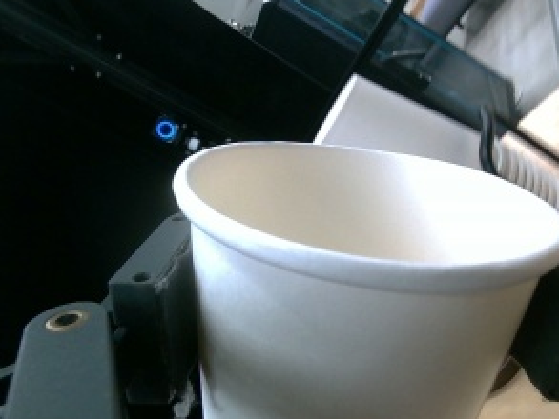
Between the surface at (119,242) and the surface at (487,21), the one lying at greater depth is the surface at (487,21).
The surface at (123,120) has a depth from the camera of 1.75 m.
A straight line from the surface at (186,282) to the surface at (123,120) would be 1.82 m long.
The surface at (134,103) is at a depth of 1.69 m.
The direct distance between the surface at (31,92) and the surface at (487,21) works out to 2.87 m.
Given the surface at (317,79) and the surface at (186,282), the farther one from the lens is the surface at (317,79).
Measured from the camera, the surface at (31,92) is 1.72 m away.
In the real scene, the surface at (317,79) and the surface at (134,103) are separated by 0.74 m, point to point.
